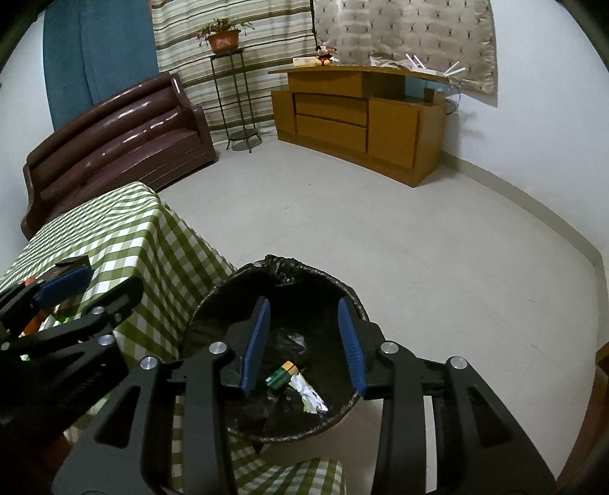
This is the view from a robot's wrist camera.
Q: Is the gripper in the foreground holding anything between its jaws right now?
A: No, its jaws are open and nothing is gripped between them.
Q: How far is the crumpled white scrap located at (310, 396) from me, looking through this camera?
A: That's 22.3 centimeters.
Q: Compare the depth of the spot at (180, 243) and the spot at (463, 178); which is closer to the camera?
A: The spot at (180, 243) is closer to the camera.
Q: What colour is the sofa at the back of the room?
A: Dark maroon
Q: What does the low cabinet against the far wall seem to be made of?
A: It seems to be made of wood.
Q: the depth at the trash bin located at (282, 343)?
A: 30.3 centimeters, roughly.
